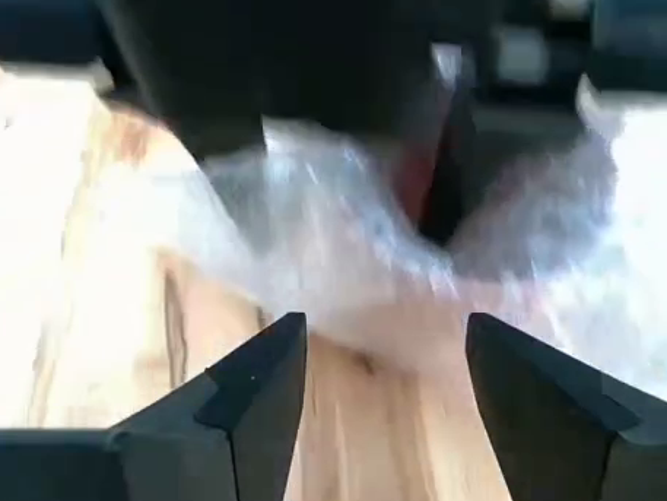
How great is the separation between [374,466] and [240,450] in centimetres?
15.5

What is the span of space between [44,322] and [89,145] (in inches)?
4.48

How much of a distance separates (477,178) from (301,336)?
0.290ft

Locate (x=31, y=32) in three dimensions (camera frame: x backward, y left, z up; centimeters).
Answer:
(-13.3, 8.4, 6.1)

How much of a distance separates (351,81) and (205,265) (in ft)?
0.582

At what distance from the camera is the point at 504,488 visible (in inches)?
7.33

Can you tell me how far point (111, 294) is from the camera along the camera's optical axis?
0.240 m

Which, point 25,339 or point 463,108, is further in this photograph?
point 25,339

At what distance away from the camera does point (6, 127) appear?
1.005 feet

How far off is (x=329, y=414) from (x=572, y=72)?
16.0 centimetres

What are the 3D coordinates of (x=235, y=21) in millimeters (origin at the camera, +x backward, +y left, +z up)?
(-78, 16, 38)

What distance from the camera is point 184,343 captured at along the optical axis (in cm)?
22.5

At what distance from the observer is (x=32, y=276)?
9.80 inches

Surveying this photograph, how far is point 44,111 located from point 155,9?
0.284 meters

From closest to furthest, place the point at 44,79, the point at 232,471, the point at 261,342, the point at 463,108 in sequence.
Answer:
the point at 232,471 → the point at 261,342 → the point at 463,108 → the point at 44,79

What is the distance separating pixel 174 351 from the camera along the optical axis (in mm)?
223

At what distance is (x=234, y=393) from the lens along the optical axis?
0.067 metres

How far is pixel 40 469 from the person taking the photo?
0.035 metres

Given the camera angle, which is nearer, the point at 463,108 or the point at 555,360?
the point at 555,360

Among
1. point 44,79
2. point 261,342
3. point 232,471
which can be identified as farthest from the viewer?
point 44,79

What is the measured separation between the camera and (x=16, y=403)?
0.216 meters

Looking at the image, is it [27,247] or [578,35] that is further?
[27,247]

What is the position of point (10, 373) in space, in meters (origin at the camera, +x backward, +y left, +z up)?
(-0.224, 0.151, -0.057)
